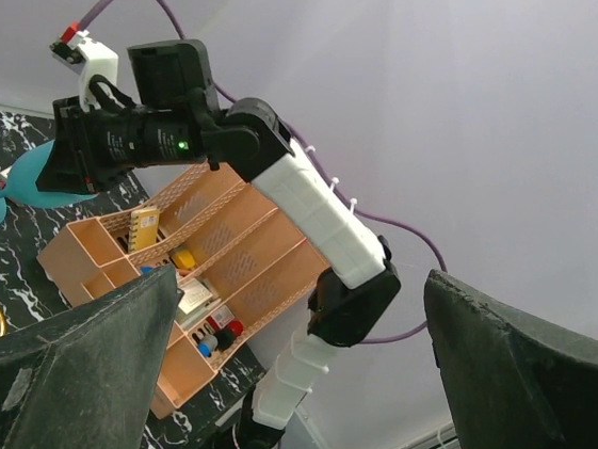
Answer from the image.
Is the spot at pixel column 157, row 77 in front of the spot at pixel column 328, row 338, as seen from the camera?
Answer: yes
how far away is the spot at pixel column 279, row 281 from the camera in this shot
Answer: 87.6 centimeters
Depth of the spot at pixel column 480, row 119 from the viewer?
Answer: 74.8 centimeters
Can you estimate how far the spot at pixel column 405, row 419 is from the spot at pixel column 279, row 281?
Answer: 39.2 centimeters
